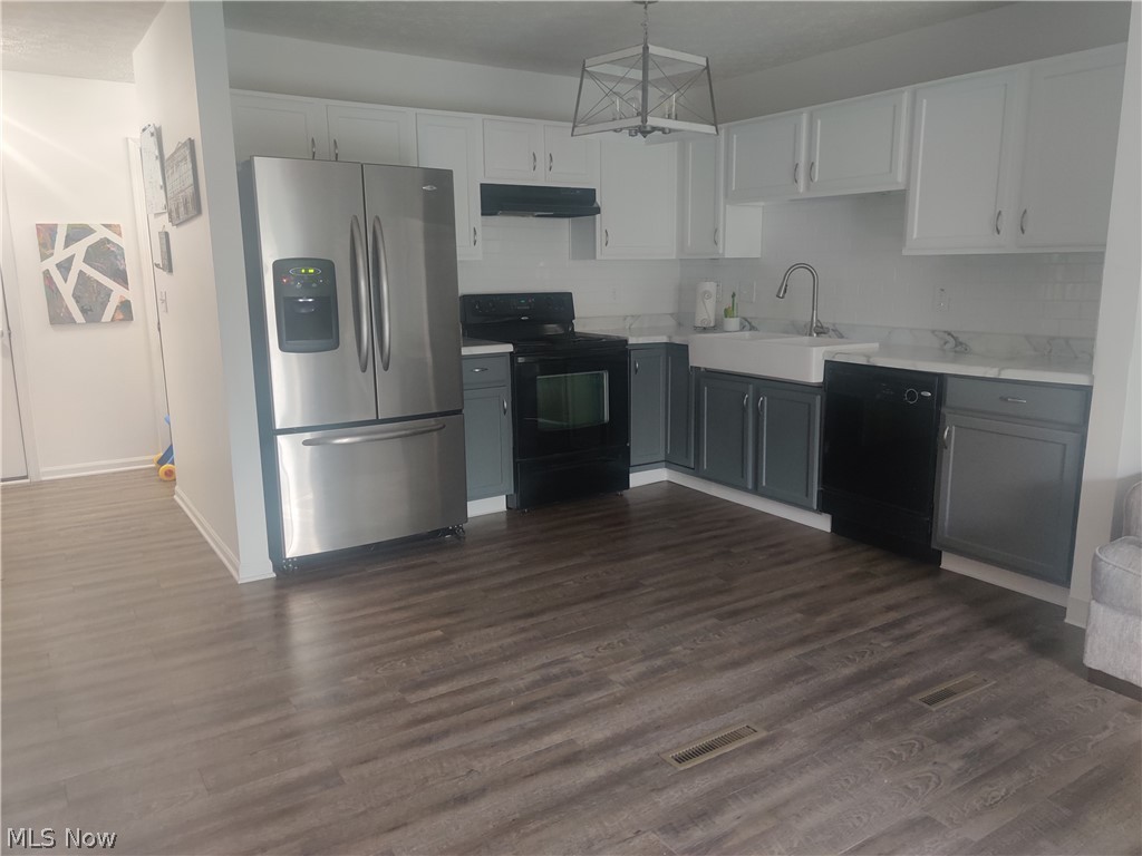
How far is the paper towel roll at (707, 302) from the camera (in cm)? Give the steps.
Endpoints: (707, 281), (704, 329)
Actual size ≈ 31.2 cm
Size in pixels = √((707 − 704)² + (329 − 281)²) = 48 px
Focal length ≈ 890 px
Distance from the camera = focal length × actual size ÷ size in pixels = 890 × 31.2 ÷ 48 = 578.5 cm
